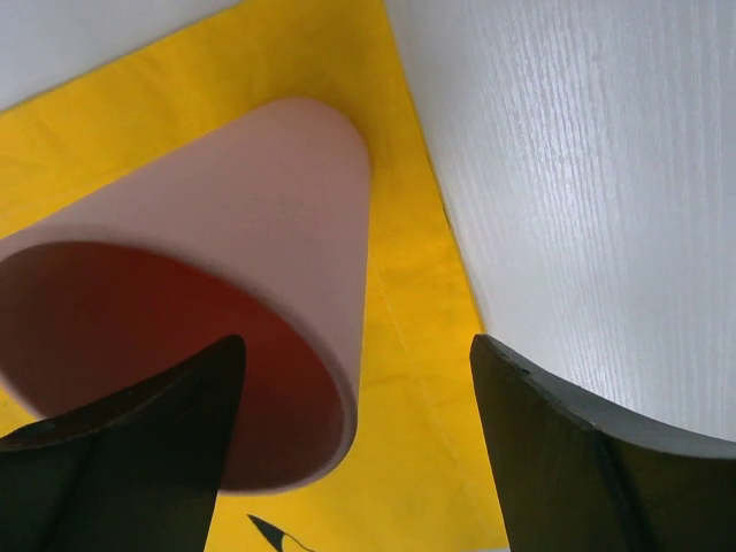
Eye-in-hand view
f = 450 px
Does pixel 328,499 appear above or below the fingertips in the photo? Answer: Below
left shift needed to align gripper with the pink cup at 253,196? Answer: Yep
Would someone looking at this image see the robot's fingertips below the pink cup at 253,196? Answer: Yep
